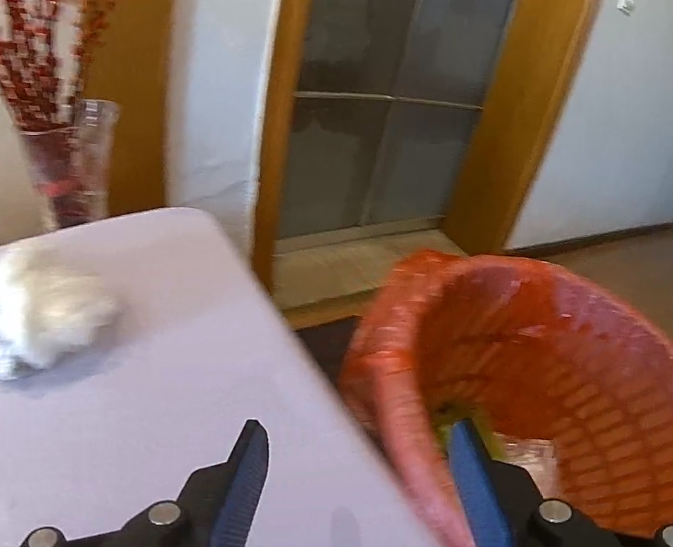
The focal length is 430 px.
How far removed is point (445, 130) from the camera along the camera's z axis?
1.52m

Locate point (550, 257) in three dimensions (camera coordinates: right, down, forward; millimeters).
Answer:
(1018, -97, 1885)

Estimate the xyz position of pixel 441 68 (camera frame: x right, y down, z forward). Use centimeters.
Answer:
(34.6, -71.3, 133.7)

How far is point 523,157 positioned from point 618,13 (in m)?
0.72

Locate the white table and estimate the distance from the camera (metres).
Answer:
(82,499), 0.142 metres

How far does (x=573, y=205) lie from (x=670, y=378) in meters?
1.72

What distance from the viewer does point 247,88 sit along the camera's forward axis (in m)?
0.80

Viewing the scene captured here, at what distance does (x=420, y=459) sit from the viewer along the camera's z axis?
17.8 cm

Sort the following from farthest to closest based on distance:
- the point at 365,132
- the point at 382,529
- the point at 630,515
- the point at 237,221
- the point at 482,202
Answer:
the point at 482,202, the point at 365,132, the point at 237,221, the point at 630,515, the point at 382,529

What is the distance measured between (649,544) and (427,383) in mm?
284

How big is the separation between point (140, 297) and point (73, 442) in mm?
107

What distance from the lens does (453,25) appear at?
1241mm

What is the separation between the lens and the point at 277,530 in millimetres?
152

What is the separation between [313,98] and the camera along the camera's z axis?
1.20 meters

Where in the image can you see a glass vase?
(72,169)

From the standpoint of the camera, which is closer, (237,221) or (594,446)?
(594,446)

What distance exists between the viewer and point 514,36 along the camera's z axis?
130.0cm

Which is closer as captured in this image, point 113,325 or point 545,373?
point 113,325

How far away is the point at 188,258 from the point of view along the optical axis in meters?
0.29
